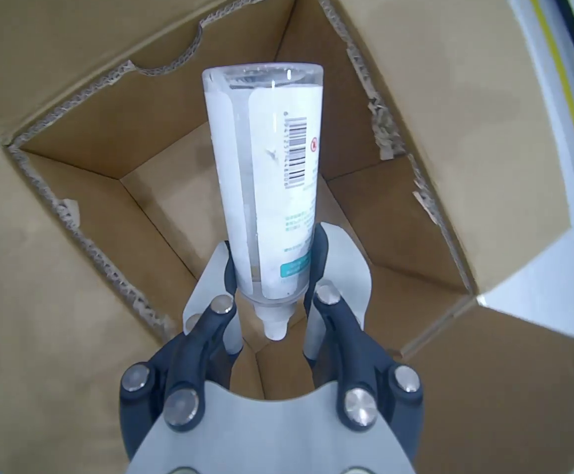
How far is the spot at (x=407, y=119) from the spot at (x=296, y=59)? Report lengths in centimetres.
12.0 cm
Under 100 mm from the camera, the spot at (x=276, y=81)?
Yes
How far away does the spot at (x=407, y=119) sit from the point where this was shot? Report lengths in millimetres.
178 mm
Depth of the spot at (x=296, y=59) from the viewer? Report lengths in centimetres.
21.7 cm
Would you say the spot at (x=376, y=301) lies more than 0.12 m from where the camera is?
Yes
